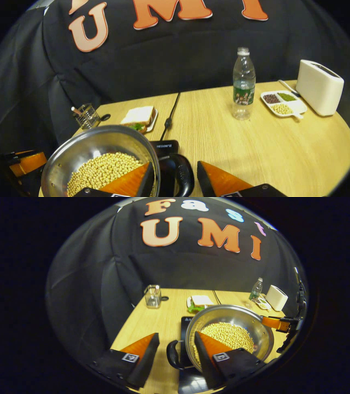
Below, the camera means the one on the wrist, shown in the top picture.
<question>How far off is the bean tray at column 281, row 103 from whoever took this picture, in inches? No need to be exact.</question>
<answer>About 13 inches from the camera.</answer>
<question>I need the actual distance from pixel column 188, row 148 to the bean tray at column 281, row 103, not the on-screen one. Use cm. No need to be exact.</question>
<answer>It's about 35 centimetres.</answer>
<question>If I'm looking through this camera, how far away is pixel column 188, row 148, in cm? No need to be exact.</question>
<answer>It's 30 centimetres away.</answer>
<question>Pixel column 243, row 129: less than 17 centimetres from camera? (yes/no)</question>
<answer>no</answer>
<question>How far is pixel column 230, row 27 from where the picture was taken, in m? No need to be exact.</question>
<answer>Somewhere near 0.47 metres.</answer>
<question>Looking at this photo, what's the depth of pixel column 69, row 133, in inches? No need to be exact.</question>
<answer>Looks like 26 inches.</answer>
